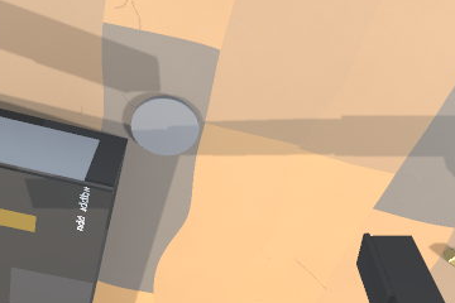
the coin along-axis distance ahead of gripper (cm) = 4.1
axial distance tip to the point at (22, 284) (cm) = 2.0
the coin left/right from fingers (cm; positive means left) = +0.3
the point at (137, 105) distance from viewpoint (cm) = 13.4
